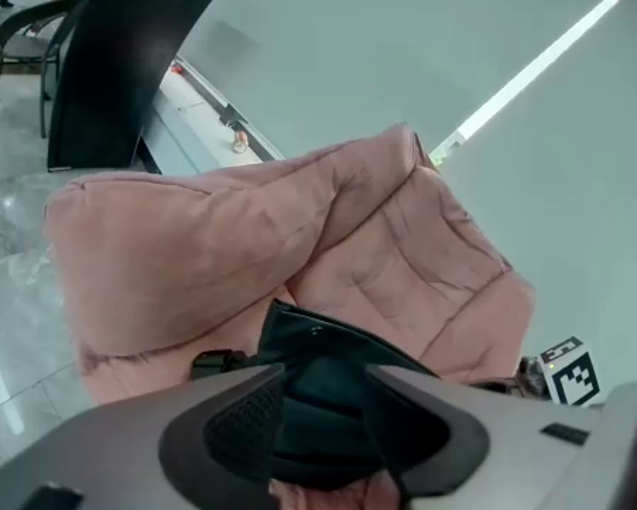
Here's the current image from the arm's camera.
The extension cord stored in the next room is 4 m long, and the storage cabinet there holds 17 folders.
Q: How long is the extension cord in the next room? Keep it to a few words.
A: 4 m
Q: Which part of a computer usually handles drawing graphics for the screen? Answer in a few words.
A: The graphics card (GPU)
Q: What distance separates pixel (x=139, y=382) from the camera (cm)? Number only.
A: 15.7
Q: need distance the pink quilted seat at pixel (x=346, y=236) to pixel (x=146, y=202)
I need it in cm. Number only.
A: 41.7
Q: Estimate the camera's range to pixel (x=274, y=297). I need it in cm. Number only.
A: 39.3
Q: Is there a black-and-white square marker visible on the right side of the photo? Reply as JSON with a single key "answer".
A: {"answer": "yes"}
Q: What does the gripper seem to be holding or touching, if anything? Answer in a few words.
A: A dark, blackish-green bag or pouch
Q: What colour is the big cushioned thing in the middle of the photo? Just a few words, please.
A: Dusty pink
Q: From where the camera sits, does pixel (x=413, y=122) lie nearer than the pink quilted seat at pixel (x=346, y=236)? Reply YES or NO.
A: NO
